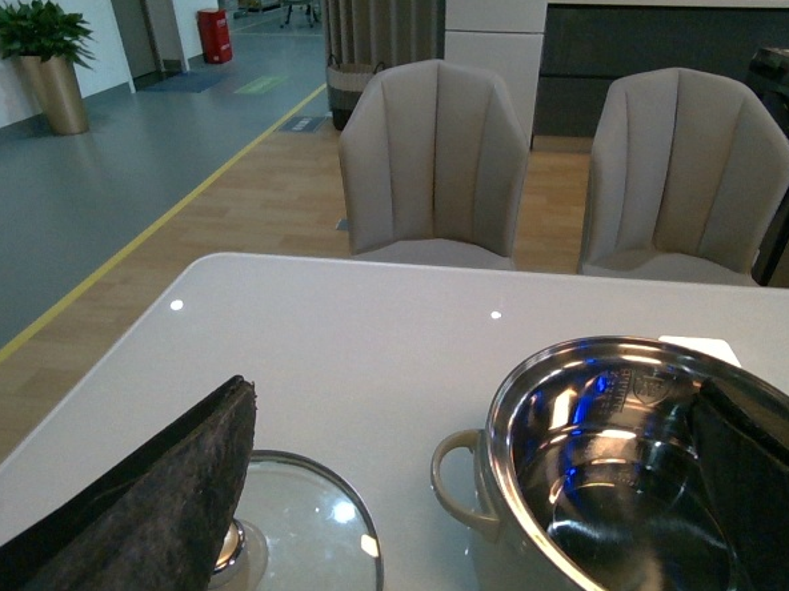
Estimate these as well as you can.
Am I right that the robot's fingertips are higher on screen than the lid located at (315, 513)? Yes
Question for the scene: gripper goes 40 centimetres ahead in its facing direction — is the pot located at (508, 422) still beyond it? No
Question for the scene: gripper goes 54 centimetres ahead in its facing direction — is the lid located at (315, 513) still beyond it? No
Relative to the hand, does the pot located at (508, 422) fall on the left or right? Right
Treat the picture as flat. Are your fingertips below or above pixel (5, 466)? Above
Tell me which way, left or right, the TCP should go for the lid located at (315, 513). Left
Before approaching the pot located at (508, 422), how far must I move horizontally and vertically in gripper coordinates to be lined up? 5.3 centimetres right and 20.0 centimetres down
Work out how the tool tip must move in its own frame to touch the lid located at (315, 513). 9.9 centimetres left, 33.5 centimetres down and 22.2 centimetres forward
